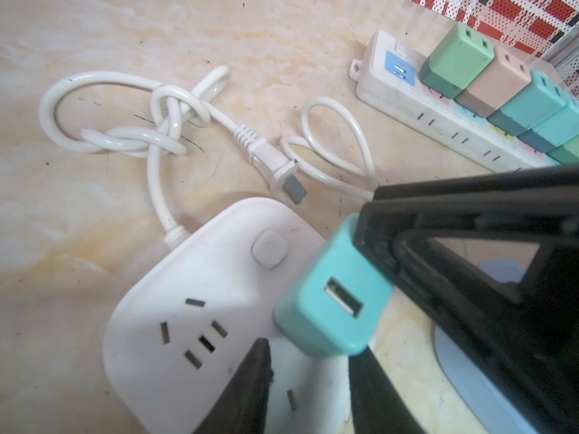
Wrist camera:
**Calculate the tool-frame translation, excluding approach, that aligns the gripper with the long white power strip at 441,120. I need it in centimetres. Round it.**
13cm to the right / 6cm up

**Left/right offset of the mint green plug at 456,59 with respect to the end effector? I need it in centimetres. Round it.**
13cm to the right

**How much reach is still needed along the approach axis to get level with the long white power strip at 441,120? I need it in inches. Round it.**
8in

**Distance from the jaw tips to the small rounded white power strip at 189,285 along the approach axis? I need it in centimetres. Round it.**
2cm

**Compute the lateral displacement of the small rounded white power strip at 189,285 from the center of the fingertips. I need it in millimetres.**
50mm to the left

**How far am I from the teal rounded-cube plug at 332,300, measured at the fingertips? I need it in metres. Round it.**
0.03m

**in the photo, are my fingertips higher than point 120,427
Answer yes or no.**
yes

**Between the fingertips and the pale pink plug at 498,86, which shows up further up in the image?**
the pale pink plug at 498,86

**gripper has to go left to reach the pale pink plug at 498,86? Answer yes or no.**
no

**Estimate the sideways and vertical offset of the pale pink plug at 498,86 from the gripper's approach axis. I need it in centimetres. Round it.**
18cm to the right / 8cm up

